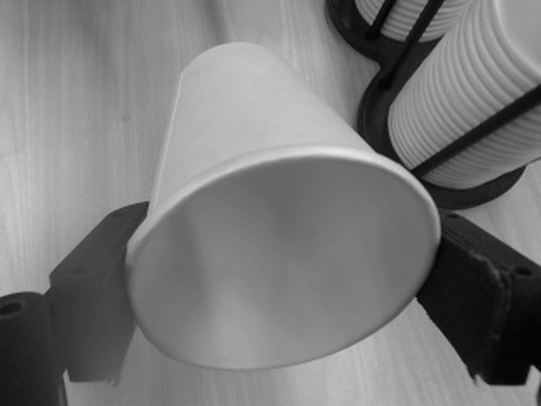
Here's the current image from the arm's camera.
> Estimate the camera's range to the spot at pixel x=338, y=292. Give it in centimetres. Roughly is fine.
10 centimeters
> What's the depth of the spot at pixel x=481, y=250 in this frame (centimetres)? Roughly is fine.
8 centimeters
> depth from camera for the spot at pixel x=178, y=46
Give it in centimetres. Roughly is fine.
25 centimeters
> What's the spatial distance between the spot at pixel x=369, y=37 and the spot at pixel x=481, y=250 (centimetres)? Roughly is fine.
21 centimeters
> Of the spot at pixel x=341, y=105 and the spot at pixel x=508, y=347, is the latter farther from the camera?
No
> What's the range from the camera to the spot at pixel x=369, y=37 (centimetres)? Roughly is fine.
25 centimeters
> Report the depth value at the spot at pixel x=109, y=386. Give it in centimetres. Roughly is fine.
19 centimeters
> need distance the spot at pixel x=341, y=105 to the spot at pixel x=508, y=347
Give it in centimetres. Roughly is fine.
20 centimeters
